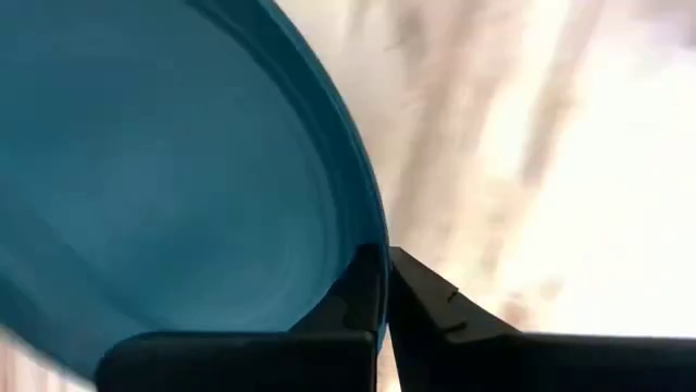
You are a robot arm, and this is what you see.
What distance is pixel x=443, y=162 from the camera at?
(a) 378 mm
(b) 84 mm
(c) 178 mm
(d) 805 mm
c
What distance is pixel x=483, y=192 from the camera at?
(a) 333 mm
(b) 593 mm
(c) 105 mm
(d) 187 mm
d
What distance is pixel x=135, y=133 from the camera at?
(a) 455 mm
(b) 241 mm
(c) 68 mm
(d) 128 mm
d
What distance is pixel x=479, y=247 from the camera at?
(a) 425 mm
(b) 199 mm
b
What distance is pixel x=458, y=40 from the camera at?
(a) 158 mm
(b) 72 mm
a
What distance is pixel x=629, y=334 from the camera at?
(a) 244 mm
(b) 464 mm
a
